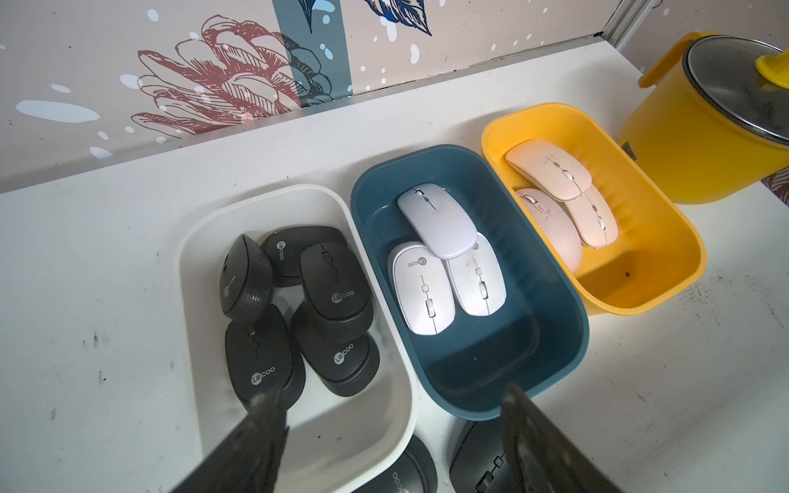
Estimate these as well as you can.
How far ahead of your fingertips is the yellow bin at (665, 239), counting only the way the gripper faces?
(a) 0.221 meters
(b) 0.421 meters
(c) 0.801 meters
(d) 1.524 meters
a
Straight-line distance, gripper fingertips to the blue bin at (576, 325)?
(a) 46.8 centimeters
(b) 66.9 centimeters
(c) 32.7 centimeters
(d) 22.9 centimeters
d
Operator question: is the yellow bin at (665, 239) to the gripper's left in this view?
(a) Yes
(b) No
b
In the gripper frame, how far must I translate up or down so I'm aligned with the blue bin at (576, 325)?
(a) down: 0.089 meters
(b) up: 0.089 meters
a
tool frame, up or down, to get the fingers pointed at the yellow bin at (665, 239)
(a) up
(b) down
b
